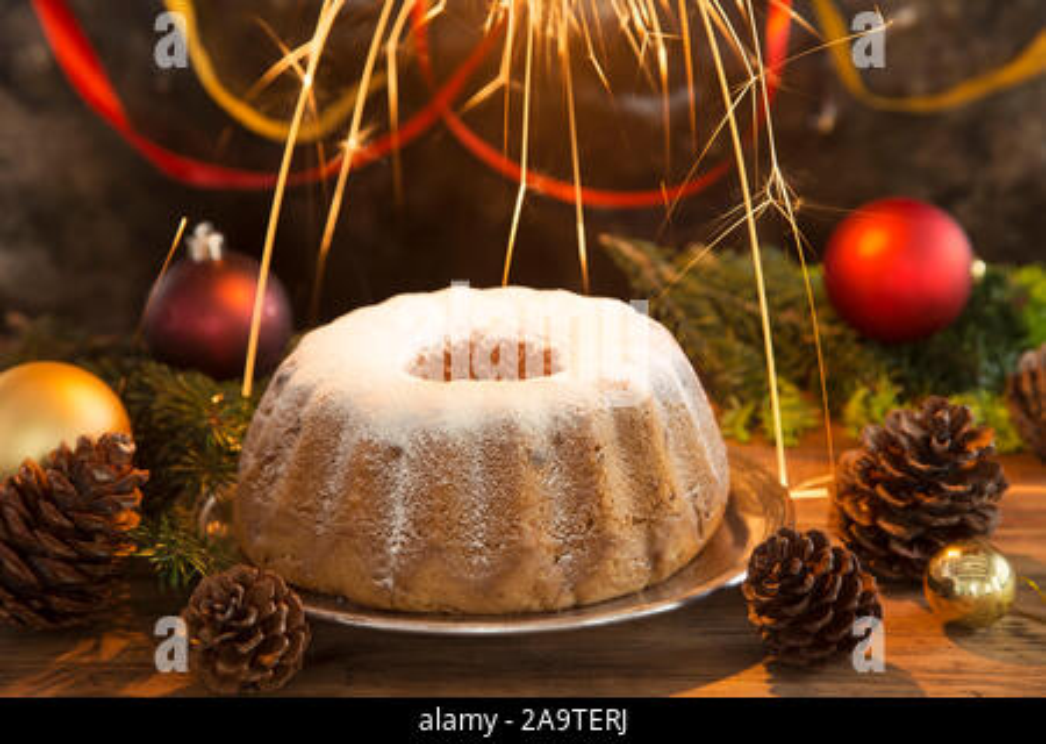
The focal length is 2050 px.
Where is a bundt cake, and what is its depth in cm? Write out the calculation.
Position in the image: (482, 454)
Edge pixels: (240, 468), (719, 440)
Apparent size = √((719 - 240)² + (468 - 440)²) = 480 px
Actual size ≈ 20.1 cm
Depth = focal length × actual size / apparent size = 2050 × 20.1 / 480 = 85.8 cm
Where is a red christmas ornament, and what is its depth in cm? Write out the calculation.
Position in the image: (215, 312)
Edge pixels: (159, 282), (284, 347)
Apparent size = √((284 - 159)² + (347 - 282)²) = 141 px
Actual size ≈ 7.3 cm
Depth = focal length × actual size / apparent size = 2050 × 7.3 / 141 = 106.1 cm
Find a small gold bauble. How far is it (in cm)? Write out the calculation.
Position in the image: (970, 584)
Edge pixels: (926, 573), (1014, 594)
Apparent size = √((1014 - 926)² + (594 - 573)²) = 90 px
Actual size ≈ 3.8 cm
Depth = focal length × actual size / apparent size = 2050 × 3.8 / 90 = 86.6 cm
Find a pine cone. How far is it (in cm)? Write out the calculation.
Position in the image: (916, 487)
Edge pixels: (854, 549), (977, 426)
Apparent size = √((977 - 854)² + (549 - 426)²) = 174 px
Actual size ≈ 7.7 cm
Depth = focal length × actual size / apparent size = 2050 × 7.7 / 174 = 90.7 cm
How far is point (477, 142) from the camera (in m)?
1.276
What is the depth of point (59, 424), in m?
0.906
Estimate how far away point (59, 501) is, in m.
0.860
